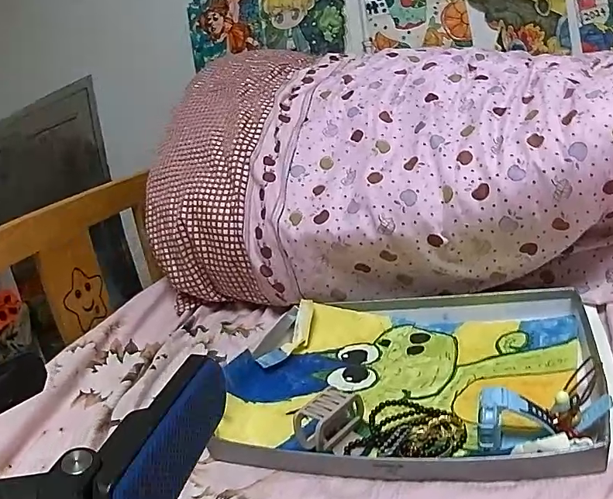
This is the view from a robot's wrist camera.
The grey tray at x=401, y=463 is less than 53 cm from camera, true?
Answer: Yes.
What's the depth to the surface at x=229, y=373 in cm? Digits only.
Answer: 47.6
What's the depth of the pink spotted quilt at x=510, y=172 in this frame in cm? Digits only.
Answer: 43.9
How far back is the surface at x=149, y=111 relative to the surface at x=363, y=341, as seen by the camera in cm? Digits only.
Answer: 92.6
